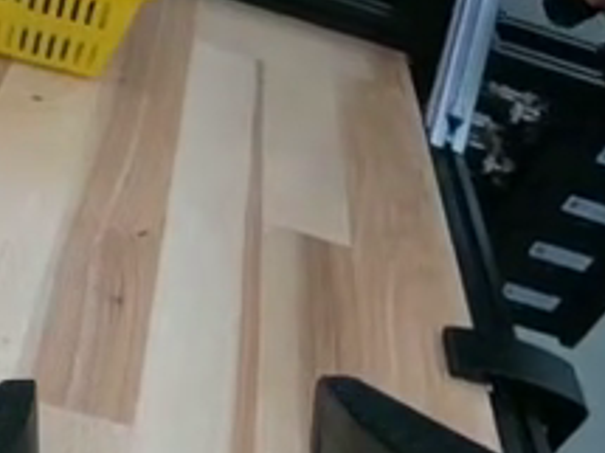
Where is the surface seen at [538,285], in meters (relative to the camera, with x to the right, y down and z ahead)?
(0.173, 0.046, 0.742)

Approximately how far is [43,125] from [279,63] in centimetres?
18.3

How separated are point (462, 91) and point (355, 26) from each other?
0.329ft

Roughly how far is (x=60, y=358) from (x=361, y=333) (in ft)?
0.436

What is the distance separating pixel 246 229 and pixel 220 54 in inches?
6.42

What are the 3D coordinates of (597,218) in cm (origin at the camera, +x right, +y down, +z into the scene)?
(20.4, -0.5, 70.8)

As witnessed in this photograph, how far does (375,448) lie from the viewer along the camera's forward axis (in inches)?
3.54

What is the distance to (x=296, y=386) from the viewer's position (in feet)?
1.142

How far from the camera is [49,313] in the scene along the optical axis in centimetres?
32.6

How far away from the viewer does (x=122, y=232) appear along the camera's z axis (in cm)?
37.7

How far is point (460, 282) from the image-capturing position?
0.446 m

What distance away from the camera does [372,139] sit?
1.724 feet

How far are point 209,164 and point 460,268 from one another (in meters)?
0.128

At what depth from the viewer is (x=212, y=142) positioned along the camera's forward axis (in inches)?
18.14

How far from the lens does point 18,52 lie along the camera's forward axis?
0.442 meters

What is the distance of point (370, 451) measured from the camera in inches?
3.59

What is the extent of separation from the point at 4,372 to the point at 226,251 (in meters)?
0.126

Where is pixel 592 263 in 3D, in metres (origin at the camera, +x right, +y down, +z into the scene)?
(0.207, 0.028, 0.729)
